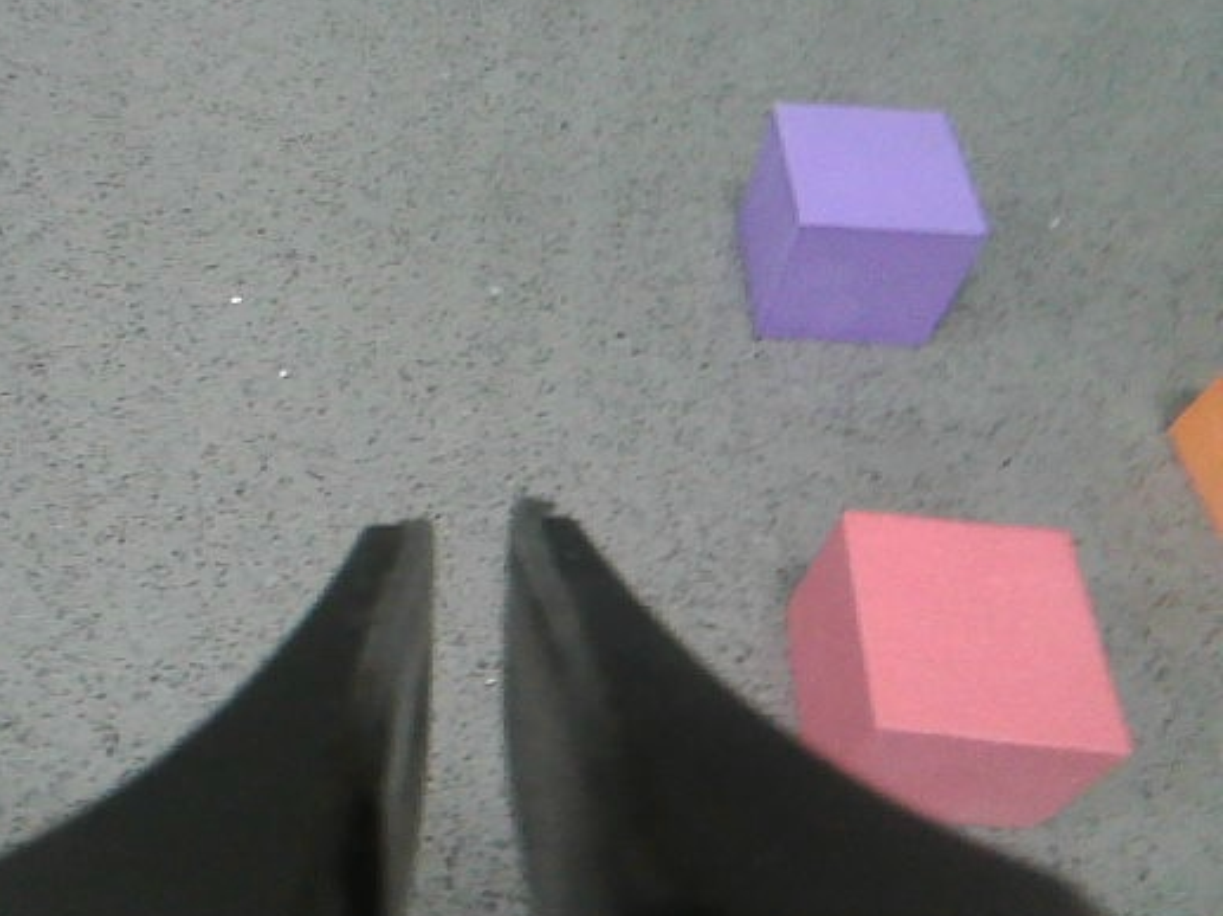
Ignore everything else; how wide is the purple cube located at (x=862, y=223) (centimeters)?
8.8 cm
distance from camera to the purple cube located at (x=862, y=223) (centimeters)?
37.5 cm
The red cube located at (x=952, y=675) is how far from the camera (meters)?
0.280 m
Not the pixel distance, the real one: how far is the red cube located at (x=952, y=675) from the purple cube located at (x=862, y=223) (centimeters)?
15.1 cm
